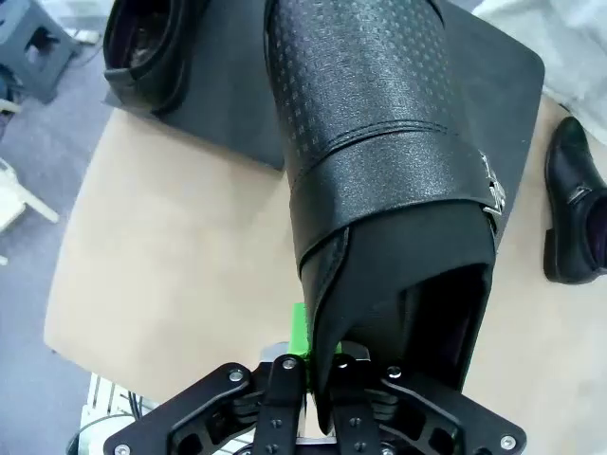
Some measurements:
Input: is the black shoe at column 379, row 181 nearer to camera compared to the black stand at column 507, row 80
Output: Yes.
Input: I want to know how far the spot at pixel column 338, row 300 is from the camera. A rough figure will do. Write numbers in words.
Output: Four inches.
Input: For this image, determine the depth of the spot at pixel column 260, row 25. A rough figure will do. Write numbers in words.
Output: Twelve inches.
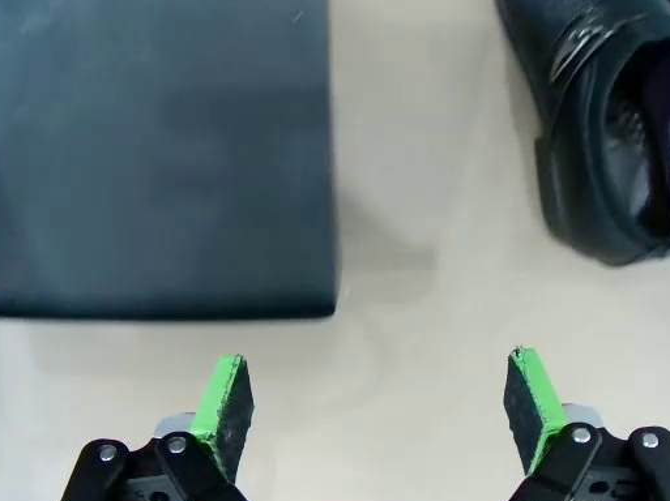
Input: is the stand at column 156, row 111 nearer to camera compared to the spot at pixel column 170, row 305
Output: Yes.
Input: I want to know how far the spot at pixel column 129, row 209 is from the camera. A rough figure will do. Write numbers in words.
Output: Eight inches.
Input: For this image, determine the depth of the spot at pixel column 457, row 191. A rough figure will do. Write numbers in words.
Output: Eleven inches.
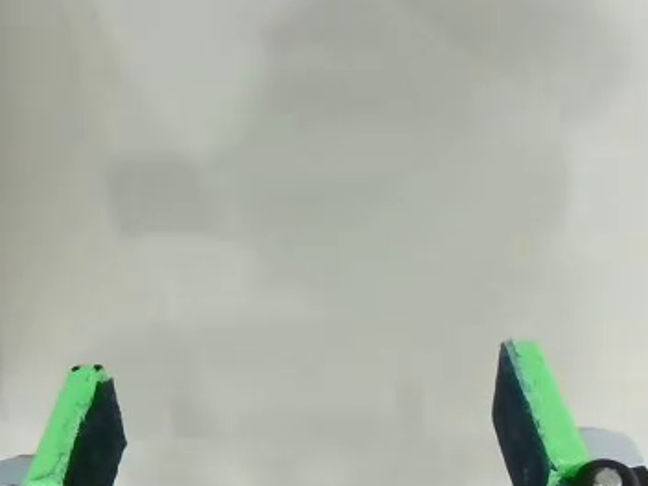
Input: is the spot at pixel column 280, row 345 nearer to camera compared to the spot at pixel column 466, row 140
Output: No.
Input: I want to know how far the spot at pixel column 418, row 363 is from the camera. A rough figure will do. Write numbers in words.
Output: Ten inches.
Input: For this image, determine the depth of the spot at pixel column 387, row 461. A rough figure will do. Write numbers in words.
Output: Eleven inches.
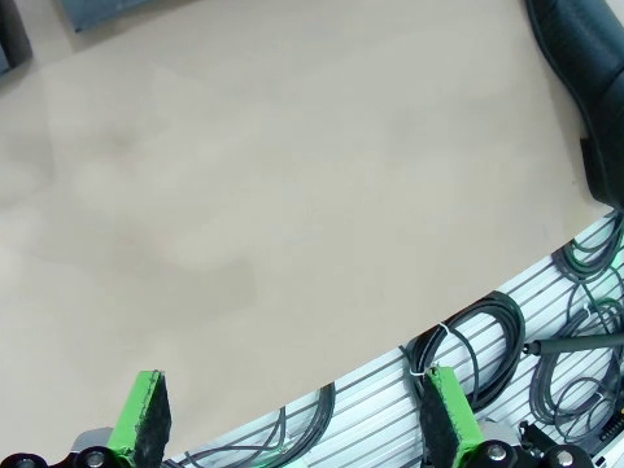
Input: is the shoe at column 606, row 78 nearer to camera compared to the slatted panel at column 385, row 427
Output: Yes.
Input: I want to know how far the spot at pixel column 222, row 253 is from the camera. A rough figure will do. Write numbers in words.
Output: Twelve inches.
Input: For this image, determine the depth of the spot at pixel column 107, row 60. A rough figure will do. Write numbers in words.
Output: Ten inches.
